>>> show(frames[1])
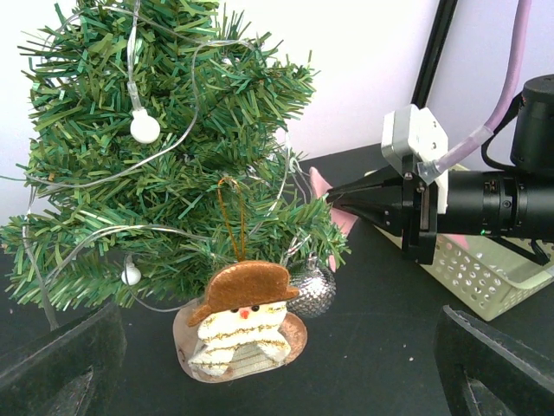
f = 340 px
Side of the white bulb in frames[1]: left.
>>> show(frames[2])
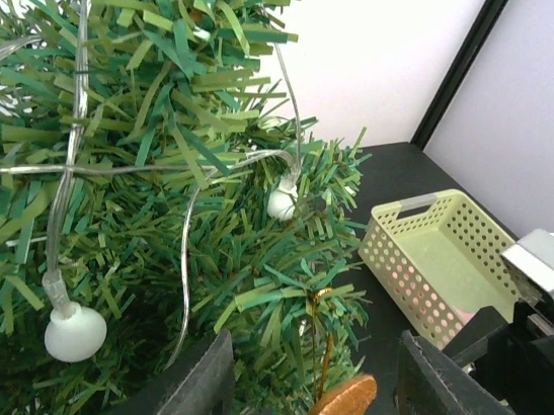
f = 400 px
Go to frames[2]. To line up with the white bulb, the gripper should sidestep left.
